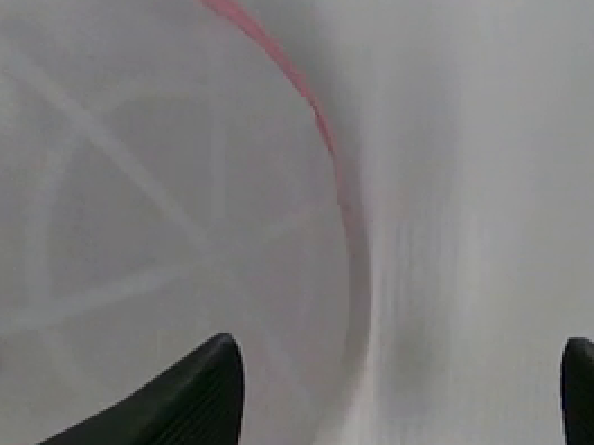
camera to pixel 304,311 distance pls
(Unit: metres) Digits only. 0.276
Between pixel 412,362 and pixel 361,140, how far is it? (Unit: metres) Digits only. 0.082
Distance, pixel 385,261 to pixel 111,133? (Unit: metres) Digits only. 0.123
